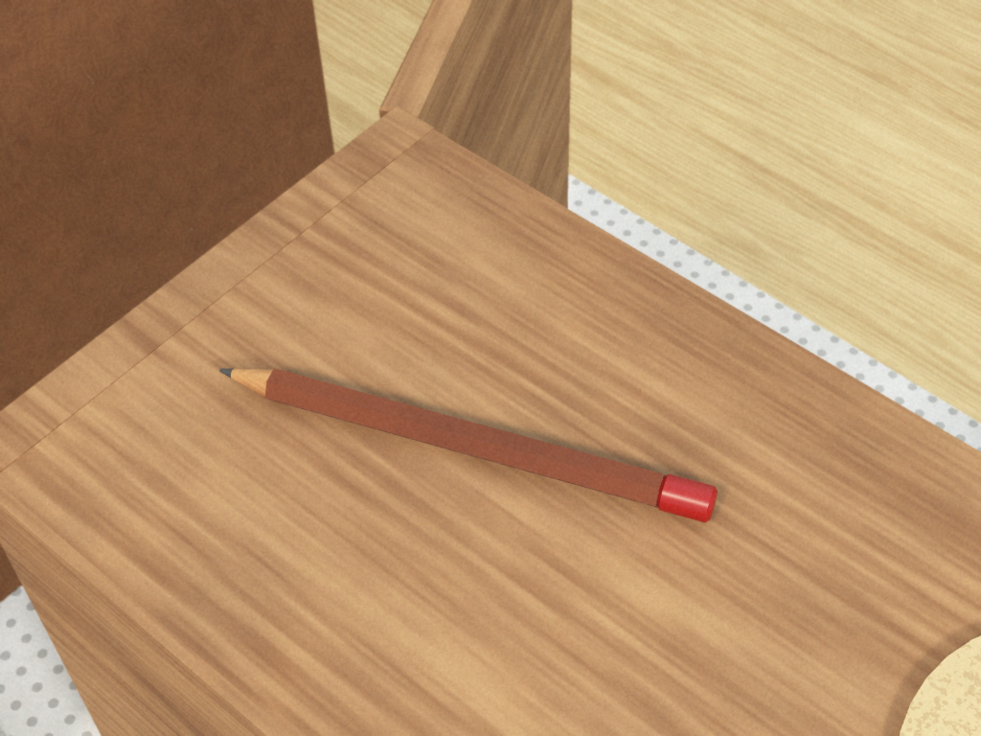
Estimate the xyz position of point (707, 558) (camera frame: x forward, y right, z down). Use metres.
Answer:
(0.409, 0.058, 0.051)

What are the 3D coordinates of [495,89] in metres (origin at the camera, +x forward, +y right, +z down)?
(0.626, 0.002, -0.114)

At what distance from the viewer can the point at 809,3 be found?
2.053 metres

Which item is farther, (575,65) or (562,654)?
(575,65)

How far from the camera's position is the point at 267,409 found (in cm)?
44.4

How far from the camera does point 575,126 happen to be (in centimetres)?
191.6

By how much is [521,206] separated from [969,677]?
0.665ft

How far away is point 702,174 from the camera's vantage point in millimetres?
1857

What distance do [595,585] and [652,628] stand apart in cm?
1.9

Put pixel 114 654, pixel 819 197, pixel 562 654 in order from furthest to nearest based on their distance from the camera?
pixel 819 197 > pixel 114 654 > pixel 562 654

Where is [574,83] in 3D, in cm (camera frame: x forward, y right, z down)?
(196.5, 10.8, -36.6)

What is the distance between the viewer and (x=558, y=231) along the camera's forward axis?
19.09 inches

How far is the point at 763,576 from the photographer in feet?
1.330

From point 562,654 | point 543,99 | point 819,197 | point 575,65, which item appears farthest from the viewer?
point 575,65

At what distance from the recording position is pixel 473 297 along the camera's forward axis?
469 millimetres

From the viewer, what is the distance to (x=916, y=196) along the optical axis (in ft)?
5.987

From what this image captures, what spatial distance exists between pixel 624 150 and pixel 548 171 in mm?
1129

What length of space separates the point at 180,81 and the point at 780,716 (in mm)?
719

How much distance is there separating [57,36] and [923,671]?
26.60 inches

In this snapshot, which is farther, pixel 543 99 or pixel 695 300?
pixel 543 99

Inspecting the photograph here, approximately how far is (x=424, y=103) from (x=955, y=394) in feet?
4.059

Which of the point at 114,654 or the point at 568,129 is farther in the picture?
the point at 568,129

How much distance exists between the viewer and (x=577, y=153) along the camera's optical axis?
1.885 meters
